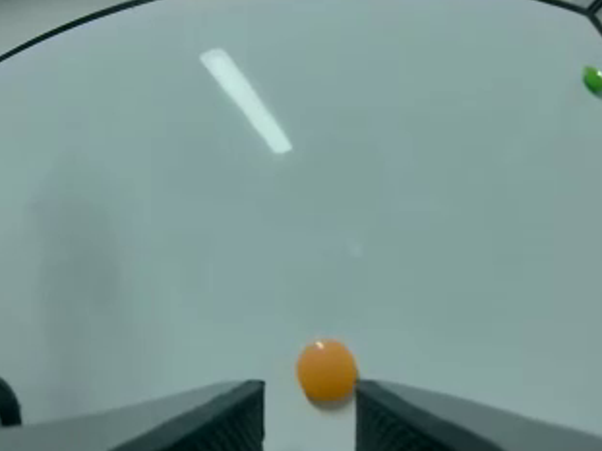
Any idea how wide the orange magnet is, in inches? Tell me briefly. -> 1.2 inches
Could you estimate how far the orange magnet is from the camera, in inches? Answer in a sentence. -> It's roughly 5.4 inches from the lens.
